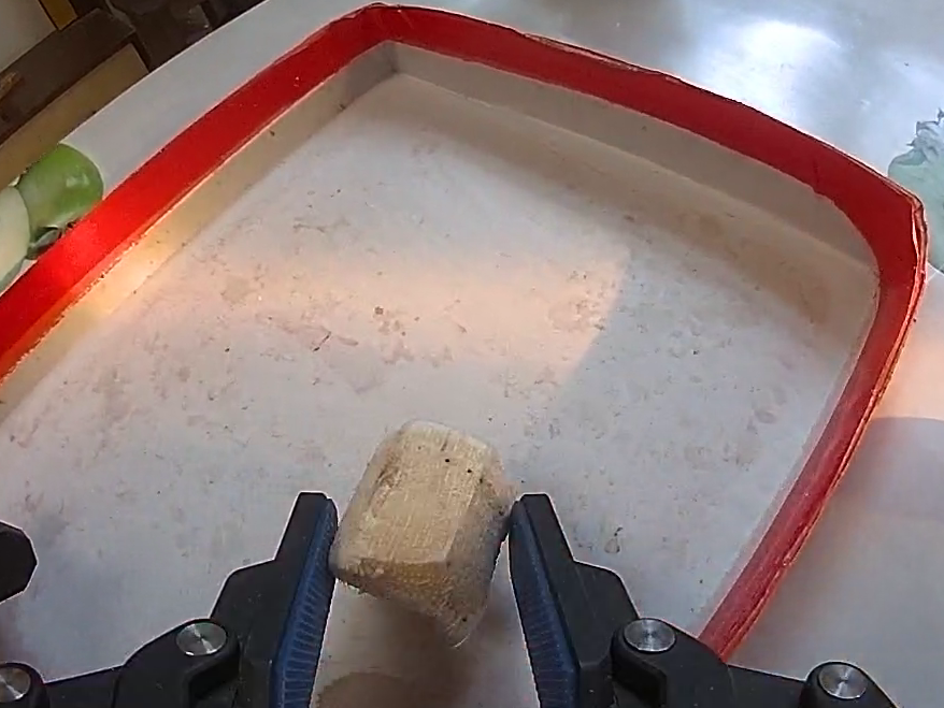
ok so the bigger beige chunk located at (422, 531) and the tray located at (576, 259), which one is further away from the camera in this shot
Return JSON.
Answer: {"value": "tray"}
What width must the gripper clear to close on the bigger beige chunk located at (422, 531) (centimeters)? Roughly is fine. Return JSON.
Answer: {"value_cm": 3}
